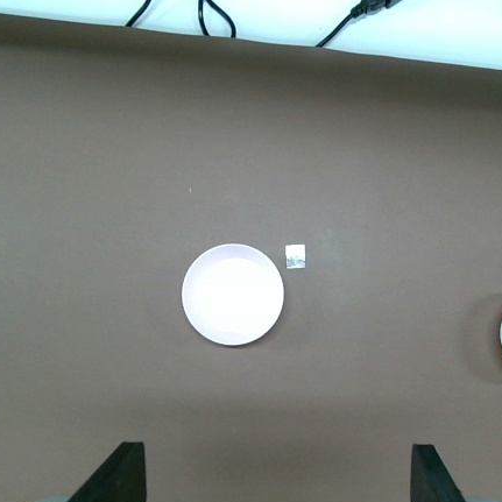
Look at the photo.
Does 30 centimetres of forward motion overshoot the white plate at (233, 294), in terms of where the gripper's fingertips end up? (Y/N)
N
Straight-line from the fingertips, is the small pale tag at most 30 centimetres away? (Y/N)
N
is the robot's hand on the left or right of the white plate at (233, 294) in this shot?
right
